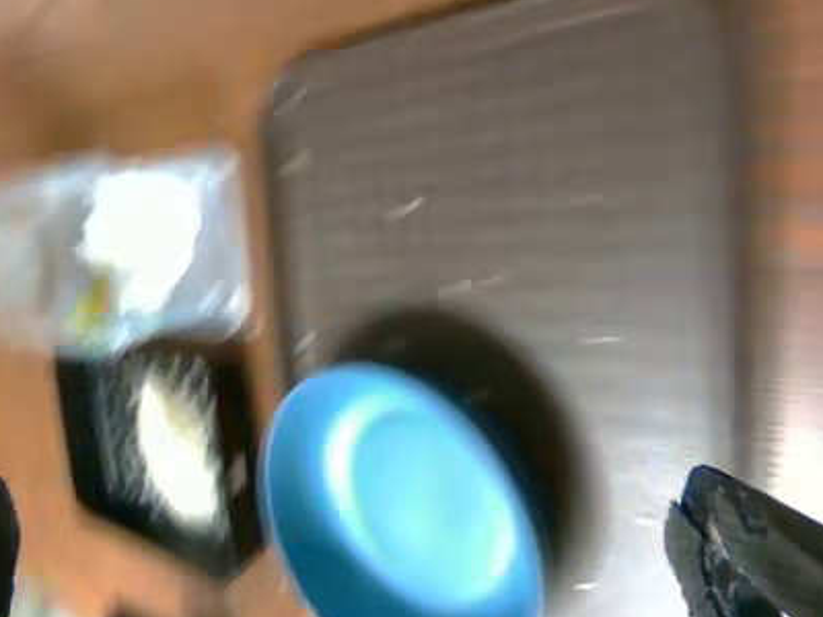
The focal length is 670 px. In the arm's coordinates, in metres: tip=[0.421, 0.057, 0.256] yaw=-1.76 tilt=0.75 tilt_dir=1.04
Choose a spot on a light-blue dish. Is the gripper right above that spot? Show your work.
Light-blue dish: at (391, 500)
Where the gripper would land: (734, 278)
Gap right in the image: about -0.185 m
Gap up in the image: about -0.177 m
Image right, in the arm's axes = (cos(yaw), sin(yaw)) = (cos(-1.76), sin(-1.76)) = (-0.188, -0.982)
Image up, in the arm's axes = (-sin(yaw), cos(yaw)) = (0.982, -0.188)
Move = gap right * image right + gap up * image up = -0.185 * (-0.188, -0.982) + (-0.177) * (0.982, -0.188) = (-0.139, 0.215) m
Goal = tip + move = (0.421, 0.057) + (-0.139, 0.215) = (0.282, 0.272) m
Distance to move = sqrt((-0.139)^2 + 0.215^2) = 0.256 m
Lined up (within 0.02 m)? 0.256 >= 0.02, so no
